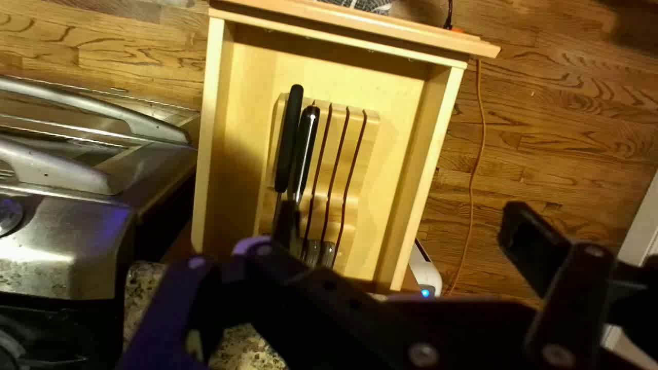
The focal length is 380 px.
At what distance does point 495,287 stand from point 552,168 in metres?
0.526

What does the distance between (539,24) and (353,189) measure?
1.113 meters

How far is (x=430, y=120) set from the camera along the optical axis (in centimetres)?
47.5

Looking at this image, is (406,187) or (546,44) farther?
(546,44)

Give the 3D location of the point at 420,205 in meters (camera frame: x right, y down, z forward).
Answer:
(0.119, 0.026, 0.505)

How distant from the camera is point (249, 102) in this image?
0.506m

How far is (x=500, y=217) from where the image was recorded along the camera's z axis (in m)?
1.440

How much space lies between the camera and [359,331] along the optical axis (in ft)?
0.248

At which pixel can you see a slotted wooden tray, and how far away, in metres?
(354, 139), 0.488 metres

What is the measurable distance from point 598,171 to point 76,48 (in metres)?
1.856

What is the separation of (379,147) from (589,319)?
0.467 meters

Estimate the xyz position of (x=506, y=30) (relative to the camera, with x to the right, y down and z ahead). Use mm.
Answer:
(577, -514, 1242)

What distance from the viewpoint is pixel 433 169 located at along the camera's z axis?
1.571ft

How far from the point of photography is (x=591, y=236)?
1.509 meters

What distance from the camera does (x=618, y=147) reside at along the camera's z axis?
140.1 cm

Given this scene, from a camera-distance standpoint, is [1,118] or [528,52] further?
[528,52]

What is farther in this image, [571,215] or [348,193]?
[571,215]

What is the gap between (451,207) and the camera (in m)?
1.413
